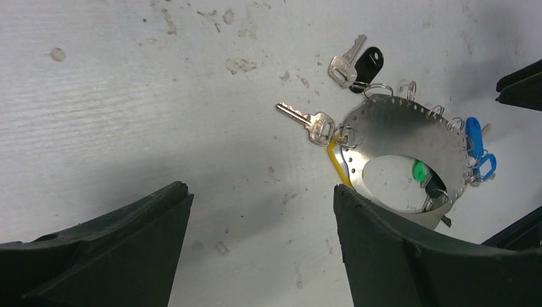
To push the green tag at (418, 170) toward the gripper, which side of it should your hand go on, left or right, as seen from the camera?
right
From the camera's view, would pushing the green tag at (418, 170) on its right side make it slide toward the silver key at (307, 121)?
yes
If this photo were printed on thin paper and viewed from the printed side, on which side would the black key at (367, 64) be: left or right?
right
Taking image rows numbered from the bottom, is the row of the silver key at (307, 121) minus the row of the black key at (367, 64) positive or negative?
negative
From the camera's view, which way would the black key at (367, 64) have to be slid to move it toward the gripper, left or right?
left
